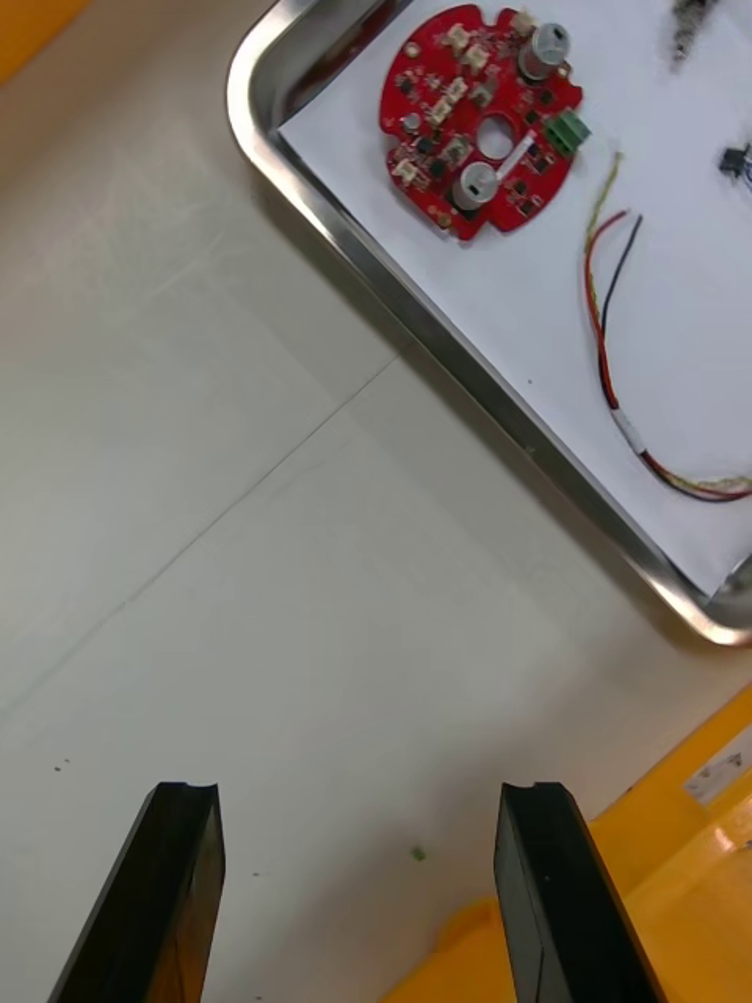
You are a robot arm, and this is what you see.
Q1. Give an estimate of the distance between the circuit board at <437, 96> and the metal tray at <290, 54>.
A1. 6.6 centimeters

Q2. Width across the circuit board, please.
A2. 9.1 centimeters

